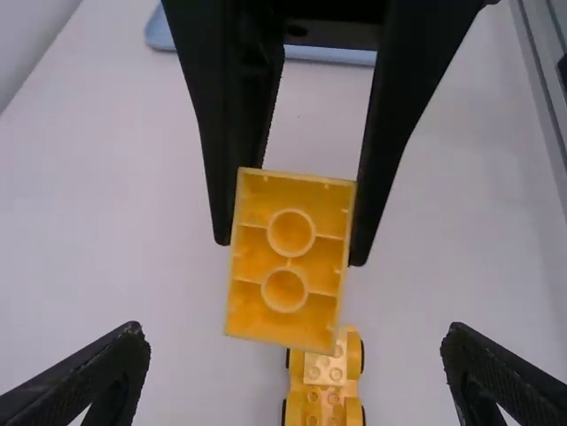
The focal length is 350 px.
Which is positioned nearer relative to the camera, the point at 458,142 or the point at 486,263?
the point at 486,263

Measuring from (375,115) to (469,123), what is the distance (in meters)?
0.400

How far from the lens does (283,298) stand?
0.318ft

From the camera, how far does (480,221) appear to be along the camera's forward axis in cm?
35.2

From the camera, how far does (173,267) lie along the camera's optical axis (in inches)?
13.25

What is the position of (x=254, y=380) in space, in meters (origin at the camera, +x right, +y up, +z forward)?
(-0.030, -0.137, 0.288)

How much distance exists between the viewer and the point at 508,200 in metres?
0.363

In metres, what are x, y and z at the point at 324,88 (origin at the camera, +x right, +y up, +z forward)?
(0.043, 0.166, 0.448)

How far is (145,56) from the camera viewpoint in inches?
19.17

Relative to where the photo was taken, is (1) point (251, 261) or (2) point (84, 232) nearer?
(1) point (251, 261)

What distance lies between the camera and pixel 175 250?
0.345m

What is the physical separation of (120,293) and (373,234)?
307 millimetres

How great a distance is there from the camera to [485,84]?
0.444 metres

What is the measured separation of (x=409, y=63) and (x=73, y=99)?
0.506 meters

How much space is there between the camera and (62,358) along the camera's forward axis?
0.299m

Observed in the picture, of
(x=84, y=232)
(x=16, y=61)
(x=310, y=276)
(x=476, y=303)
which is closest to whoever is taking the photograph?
(x=310, y=276)

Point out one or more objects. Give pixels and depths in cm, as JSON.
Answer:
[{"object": "yellow block", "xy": [291, 256], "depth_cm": 9.3}]

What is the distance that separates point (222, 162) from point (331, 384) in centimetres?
21.6
